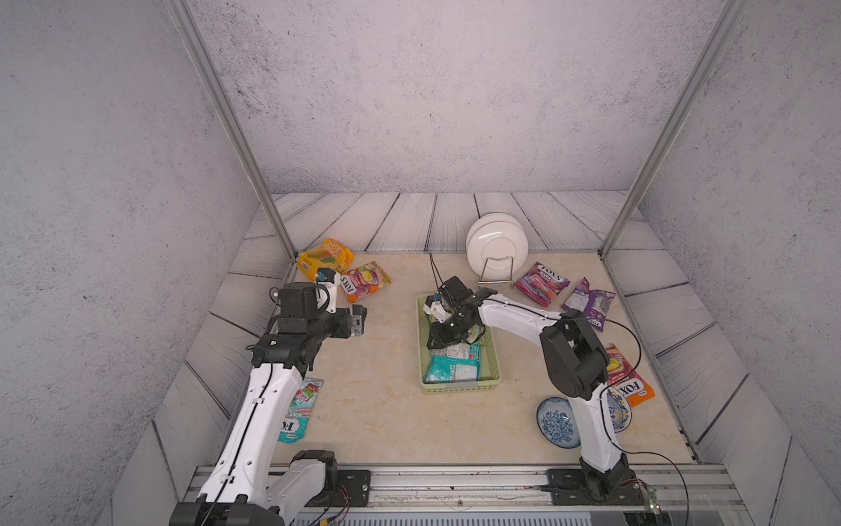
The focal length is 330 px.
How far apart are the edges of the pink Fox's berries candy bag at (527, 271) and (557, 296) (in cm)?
12.6
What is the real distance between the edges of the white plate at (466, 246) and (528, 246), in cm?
19.9
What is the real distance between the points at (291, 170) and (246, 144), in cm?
13.2
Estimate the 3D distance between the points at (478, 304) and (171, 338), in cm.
65.0
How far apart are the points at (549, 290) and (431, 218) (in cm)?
46.8
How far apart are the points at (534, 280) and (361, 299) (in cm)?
58.2
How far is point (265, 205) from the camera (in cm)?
107.1
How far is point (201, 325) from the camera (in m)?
0.781
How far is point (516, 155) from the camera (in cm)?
97.9
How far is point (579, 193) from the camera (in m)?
1.081
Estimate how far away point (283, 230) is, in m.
1.163
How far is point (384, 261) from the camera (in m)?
1.214
